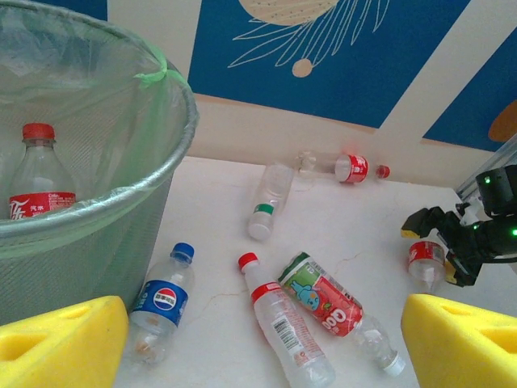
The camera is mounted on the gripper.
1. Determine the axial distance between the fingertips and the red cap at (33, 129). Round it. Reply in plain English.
Depth-wise, along the approach, the red cap at (33, 129) lies in front of the fingers by 28 centimetres.
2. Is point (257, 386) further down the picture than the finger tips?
Yes.
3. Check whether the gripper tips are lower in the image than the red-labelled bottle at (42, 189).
Yes.
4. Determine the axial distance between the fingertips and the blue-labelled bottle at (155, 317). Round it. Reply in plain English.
Depth-wise, along the approach, the blue-labelled bottle at (155, 317) lies in front of the fingers by 19 centimetres.
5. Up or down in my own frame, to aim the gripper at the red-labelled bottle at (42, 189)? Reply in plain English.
For pointing at the red-labelled bottle at (42, 189), the required vertical shift in the gripper frame is down.
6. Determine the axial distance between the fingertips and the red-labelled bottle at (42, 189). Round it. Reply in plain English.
Depth-wise, along the approach, the red-labelled bottle at (42, 189) lies in front of the fingers by 24 centimetres.
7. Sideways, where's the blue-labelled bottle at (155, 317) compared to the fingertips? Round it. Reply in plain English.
Lining my fingers up with the blue-labelled bottle at (155, 317) takes a sideways move of 12 centimetres left.
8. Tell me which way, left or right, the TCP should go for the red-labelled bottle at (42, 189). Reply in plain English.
To center on the red-labelled bottle at (42, 189), the arm must translate left.
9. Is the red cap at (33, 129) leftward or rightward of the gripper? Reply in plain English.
In the photo, the red cap at (33, 129) is found to the left of the gripper.
